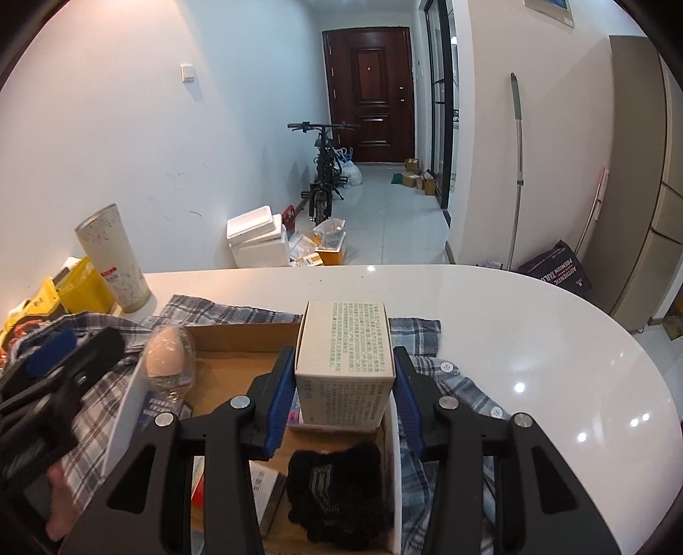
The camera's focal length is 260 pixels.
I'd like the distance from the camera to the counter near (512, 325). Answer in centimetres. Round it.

The counter near (512, 325) sits about 26 centimetres away.

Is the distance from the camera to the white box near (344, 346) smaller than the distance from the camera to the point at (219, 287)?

yep

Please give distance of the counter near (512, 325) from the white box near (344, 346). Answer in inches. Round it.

Just about 10 inches.

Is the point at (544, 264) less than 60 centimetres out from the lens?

nope

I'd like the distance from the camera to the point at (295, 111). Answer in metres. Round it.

Its depth is about 2.03 metres.

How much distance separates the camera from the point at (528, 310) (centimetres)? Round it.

Looks like 27 centimetres.

